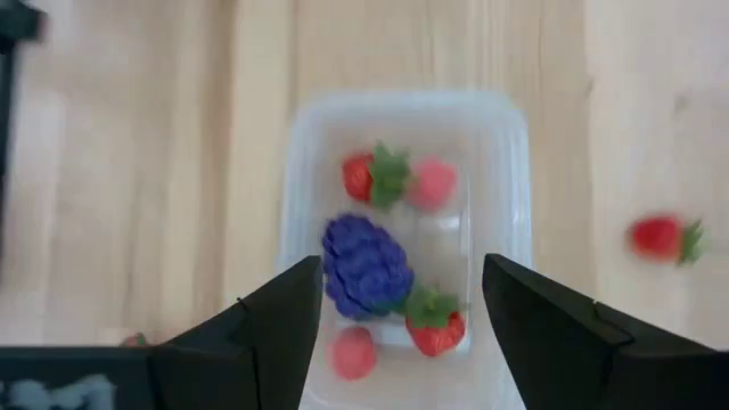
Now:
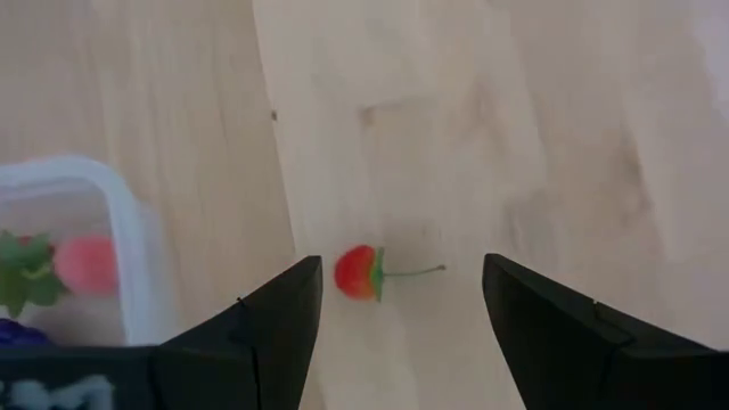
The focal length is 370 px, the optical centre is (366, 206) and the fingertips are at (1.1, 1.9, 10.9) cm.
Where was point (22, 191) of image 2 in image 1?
[420, 113]
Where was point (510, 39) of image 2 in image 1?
out of view
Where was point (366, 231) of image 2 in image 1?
[664, 205]
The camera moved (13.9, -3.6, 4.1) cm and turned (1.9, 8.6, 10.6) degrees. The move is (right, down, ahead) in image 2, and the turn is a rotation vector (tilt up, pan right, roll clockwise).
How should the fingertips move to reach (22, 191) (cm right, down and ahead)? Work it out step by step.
In image 1: (420, 113)
Lens distortion: small
Without the rotation = (420, 113) rotated by (-1.9, -8.6, -10.6) degrees = (348, 123)
Shift in x = 348 − 22 = 326 px
Pixels from centre = 348 − 366 = -18 px
Depth = (focal length × move right − pixels from centre × move ahead) ÷ shift = (370 × 13.9 − (-18) × 4.1) ÷ 326 = (5143 − (-73.8)) ÷ 326 = 5216.8 ÷ 326 = 16.0 cm
Right of the camera ≈ -15.1 cm
Down from the camera ≈ -0.6 cm
Offset = (right, down, depth) − fingertips = (-15.1, -0.6, 16.0) − (1.1, 1.9, 10.9) = (-16.2, -2.5, 5.1) cm
Between the fingers? no
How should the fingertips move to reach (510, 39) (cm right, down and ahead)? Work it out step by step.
In image 1: out of view, so can't triangulate
Estimated depth ≈ 20.5 cm
Right of the camera ≈ 8.1 cm
Down from the camera ≈ -9.4 cm
Offset = (right, down, depth) − fingertips = (8.1, -9.4, 20.5) − (1.1, 1.9, 10.9) = (7.0, -11.3, 9.6) cm
Between the fingers? no
